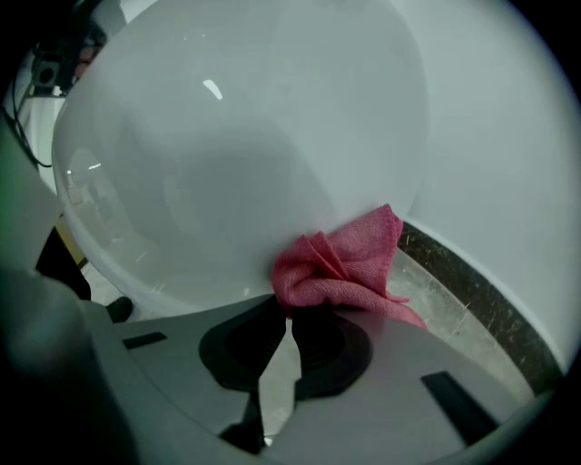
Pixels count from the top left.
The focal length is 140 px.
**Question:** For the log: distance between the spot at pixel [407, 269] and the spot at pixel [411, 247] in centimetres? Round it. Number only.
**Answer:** 7

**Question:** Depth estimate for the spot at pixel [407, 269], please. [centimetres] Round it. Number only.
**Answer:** 31

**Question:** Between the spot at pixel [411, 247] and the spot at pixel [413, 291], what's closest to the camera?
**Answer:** spot at pixel [413, 291]

